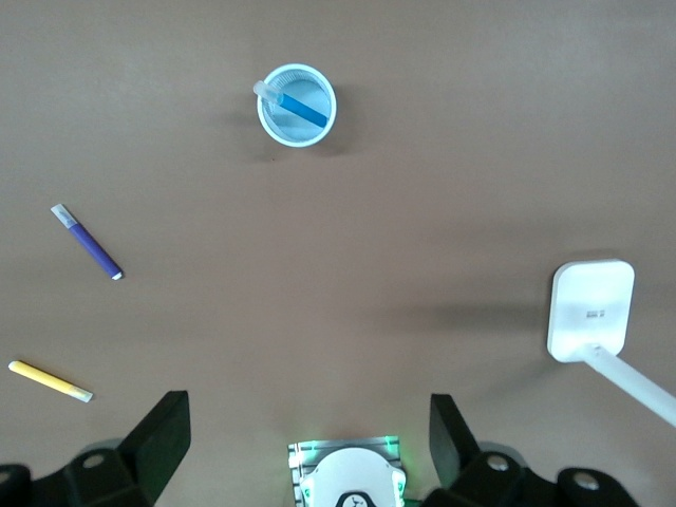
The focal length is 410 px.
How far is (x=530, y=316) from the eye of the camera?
65.5cm

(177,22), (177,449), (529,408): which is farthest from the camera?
(529,408)

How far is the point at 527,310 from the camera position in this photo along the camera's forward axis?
651 millimetres

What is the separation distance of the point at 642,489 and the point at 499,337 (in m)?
0.443

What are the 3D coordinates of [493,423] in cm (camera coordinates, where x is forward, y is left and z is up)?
(71.2, -26.8, -29.4)

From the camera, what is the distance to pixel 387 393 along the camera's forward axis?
0.690 meters

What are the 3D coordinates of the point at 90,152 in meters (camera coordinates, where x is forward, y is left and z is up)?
(0.569, 0.352, 0.144)

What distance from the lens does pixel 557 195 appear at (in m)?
0.599

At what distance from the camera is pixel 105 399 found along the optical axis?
685 mm

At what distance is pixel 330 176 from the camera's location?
1.922ft

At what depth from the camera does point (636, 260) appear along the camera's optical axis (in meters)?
0.631

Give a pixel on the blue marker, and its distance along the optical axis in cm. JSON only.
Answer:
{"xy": [300, 107], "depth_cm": 50.0}

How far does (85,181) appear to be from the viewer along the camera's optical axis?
581 millimetres

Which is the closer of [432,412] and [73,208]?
[432,412]

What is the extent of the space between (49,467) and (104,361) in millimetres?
249

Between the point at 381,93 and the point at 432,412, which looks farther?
the point at 381,93

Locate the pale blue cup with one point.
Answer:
(278, 129)

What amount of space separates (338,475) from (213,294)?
0.360m

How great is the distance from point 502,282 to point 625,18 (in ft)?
1.275
